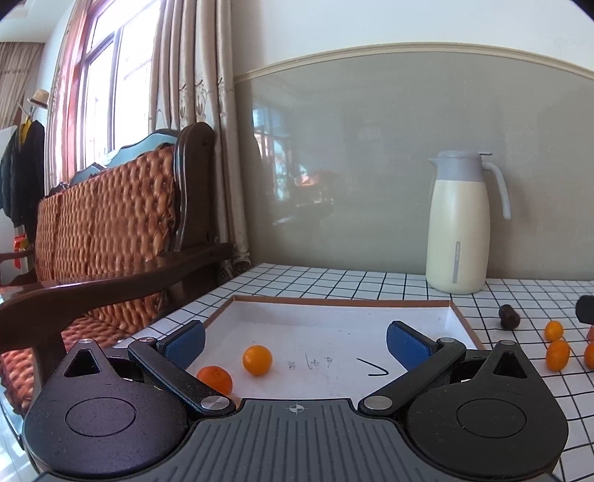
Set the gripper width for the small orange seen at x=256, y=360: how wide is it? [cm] 3.4 cm
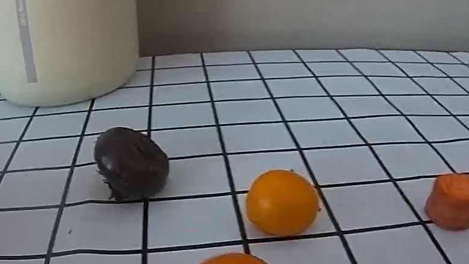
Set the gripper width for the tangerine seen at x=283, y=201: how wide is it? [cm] 3.3 cm
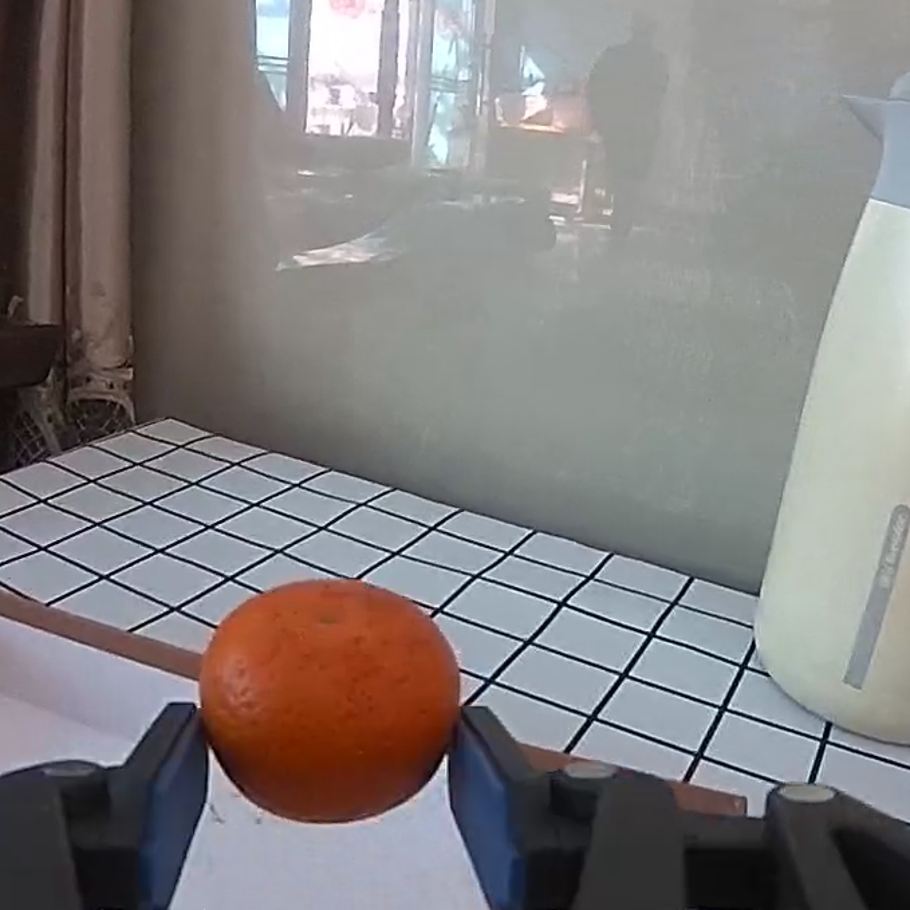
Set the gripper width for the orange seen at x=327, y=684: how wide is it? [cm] 3.6 cm
